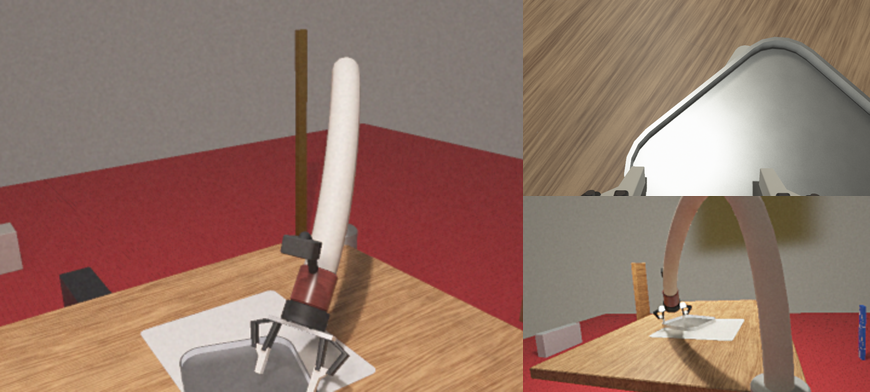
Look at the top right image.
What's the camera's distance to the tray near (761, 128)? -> About 20.2 cm
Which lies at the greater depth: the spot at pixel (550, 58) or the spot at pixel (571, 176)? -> The spot at pixel (550, 58)
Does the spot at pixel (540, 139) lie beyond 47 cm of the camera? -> No
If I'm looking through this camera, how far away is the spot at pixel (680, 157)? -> About 19.1 cm
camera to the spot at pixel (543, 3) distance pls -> About 23.9 cm
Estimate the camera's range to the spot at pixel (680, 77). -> About 21.9 cm
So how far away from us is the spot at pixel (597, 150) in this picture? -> About 19.4 cm
